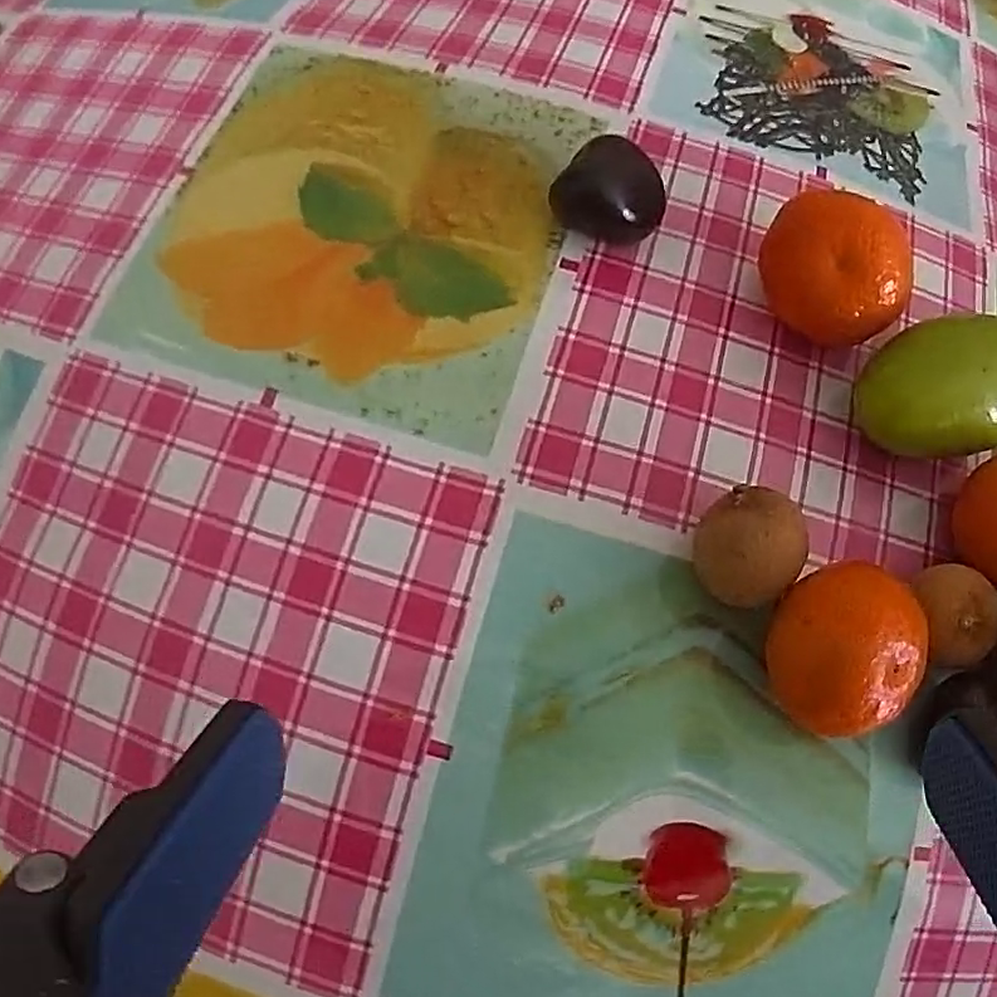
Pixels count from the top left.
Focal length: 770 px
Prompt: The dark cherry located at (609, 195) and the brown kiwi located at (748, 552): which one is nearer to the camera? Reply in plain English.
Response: Of the dark cherry located at (609, 195) and the brown kiwi located at (748, 552), the one in front from the camera's view is the brown kiwi.

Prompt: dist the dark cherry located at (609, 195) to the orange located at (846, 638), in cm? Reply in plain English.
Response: The 3D distance between the dark cherry located at (609, 195) and the orange located at (846, 638) comes to 12.0 centimetres.

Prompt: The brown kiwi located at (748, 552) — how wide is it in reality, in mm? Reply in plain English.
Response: To grasp the brown kiwi located at (748, 552), the gripper must open about 26 millimetres.

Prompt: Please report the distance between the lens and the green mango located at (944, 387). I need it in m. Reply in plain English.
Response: Looking through the camera, the green mango located at (944, 387) is about 0.172 metres away.

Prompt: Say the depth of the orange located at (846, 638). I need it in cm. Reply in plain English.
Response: The orange located at (846, 638) is at a depth of 14.8 centimetres.

